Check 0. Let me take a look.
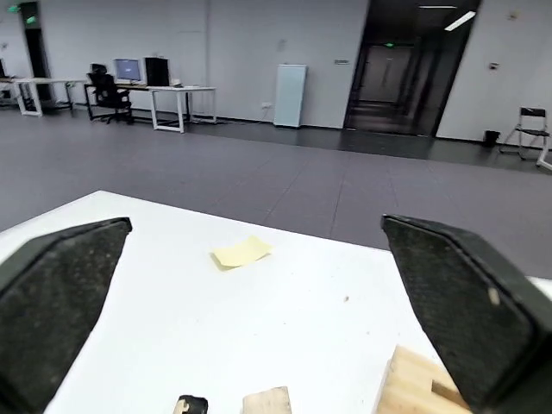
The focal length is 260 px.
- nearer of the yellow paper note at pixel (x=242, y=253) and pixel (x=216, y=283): pixel (x=216, y=283)
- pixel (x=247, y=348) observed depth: 27.0 centimetres
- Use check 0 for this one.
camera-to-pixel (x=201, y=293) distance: 34.0 centimetres
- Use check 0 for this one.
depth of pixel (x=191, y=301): 32.8 centimetres
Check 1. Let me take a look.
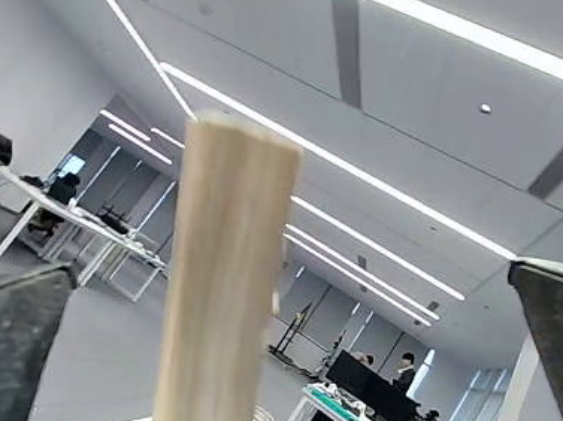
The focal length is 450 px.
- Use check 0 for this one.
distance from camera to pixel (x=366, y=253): 43.5 centimetres
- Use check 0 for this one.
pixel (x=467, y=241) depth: 6.2 centimetres
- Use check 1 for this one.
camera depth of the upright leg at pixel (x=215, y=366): 9.6 centimetres
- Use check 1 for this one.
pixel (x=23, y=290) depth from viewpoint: 8.5 centimetres
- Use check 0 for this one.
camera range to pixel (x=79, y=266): 7.0 centimetres
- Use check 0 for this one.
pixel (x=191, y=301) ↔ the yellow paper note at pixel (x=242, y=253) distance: 11.7 centimetres
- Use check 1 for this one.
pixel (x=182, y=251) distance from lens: 9.4 centimetres
